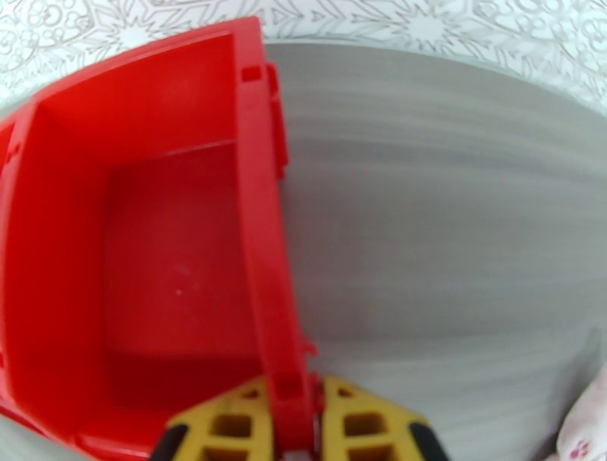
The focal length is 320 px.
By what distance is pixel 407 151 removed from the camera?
16.7cm

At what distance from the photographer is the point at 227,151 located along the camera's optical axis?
0.531 feet

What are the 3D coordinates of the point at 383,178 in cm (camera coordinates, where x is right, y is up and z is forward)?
(4.4, 2.9, 16.3)

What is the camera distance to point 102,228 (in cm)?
15.5

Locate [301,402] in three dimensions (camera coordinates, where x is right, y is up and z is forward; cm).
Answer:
(0.0, -3.9, 6.5)

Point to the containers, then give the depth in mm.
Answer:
(262,227), 76 mm

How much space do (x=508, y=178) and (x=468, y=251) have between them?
0.193 feet

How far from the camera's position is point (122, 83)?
0.356 feet

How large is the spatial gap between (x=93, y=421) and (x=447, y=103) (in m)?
0.27

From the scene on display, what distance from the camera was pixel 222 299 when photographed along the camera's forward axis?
0.14 m

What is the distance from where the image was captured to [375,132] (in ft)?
0.56

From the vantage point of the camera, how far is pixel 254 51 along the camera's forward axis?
0.09 metres

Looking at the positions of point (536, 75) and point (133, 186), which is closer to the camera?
point (133, 186)

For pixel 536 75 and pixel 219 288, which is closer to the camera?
pixel 219 288

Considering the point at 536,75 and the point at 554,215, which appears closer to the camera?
the point at 554,215

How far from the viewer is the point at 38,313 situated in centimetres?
9.7

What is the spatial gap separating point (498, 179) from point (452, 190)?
36mm

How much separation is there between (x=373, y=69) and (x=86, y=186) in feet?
0.62
